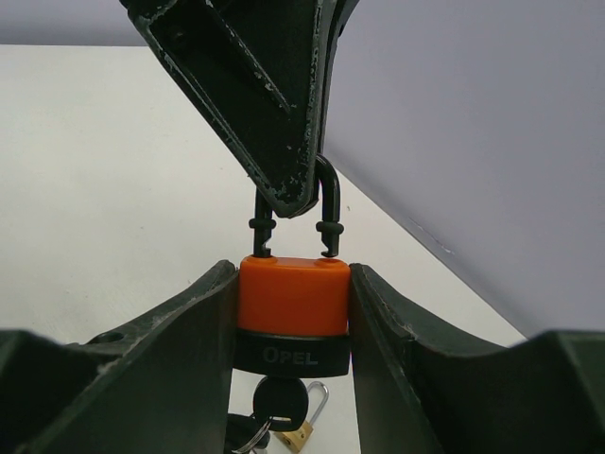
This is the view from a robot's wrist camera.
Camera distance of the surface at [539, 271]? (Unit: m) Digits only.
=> 0.605
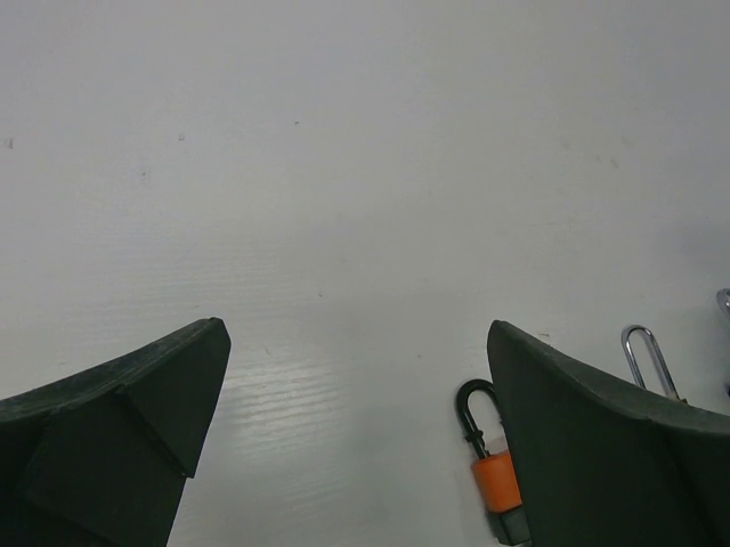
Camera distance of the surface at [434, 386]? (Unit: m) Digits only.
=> 0.265
